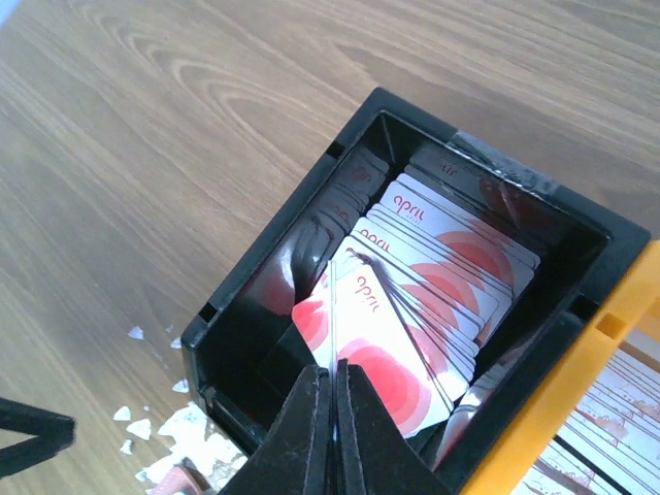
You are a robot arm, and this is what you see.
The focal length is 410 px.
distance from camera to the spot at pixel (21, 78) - 0.371 metres
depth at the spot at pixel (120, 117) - 0.325 metres
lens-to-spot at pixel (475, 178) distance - 0.169 metres
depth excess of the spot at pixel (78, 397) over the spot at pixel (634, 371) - 0.094 metres
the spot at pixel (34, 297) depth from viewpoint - 0.305 metres
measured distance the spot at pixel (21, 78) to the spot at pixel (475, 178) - 0.424 metres
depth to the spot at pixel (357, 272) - 0.218 metres
